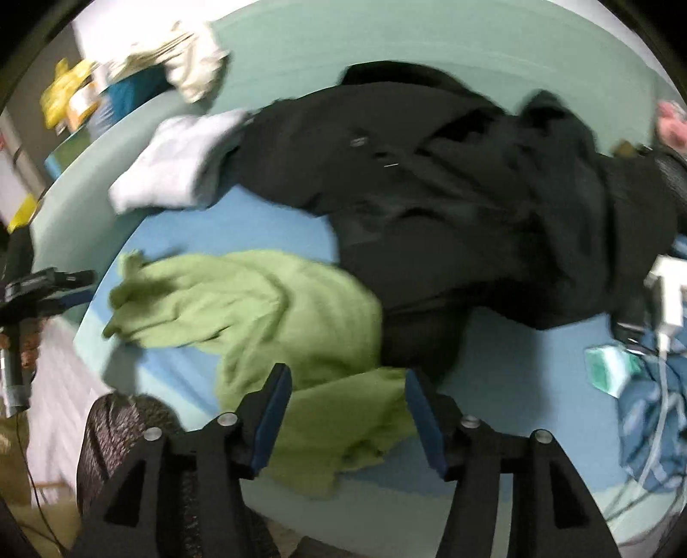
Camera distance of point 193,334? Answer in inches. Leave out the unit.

10.9

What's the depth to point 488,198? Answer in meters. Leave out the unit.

0.215

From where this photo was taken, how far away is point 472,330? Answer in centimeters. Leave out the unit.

24.5

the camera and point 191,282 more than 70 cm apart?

no

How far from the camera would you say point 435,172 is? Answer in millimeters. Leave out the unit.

227

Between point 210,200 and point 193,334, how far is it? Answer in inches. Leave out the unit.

10.0

